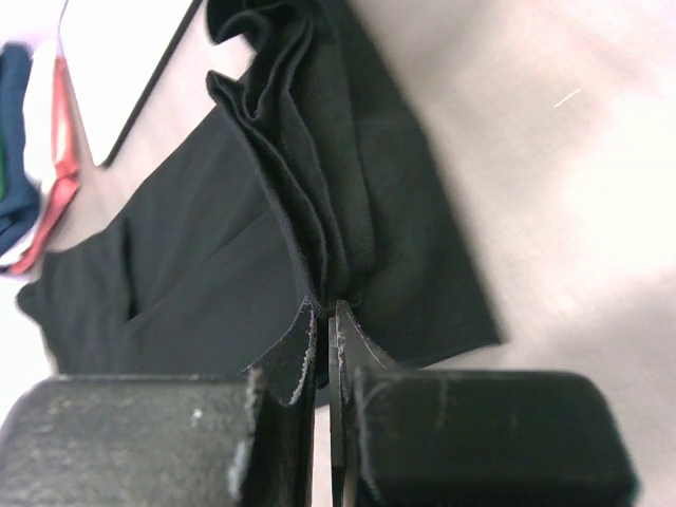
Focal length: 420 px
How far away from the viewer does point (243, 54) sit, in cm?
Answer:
roughly 32.6 centimeters
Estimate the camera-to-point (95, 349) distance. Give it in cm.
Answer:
roughly 43.7 centimeters
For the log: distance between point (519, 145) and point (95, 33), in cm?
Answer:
roughly 54.0 centimeters
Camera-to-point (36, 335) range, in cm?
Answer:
roughly 58.4 centimeters
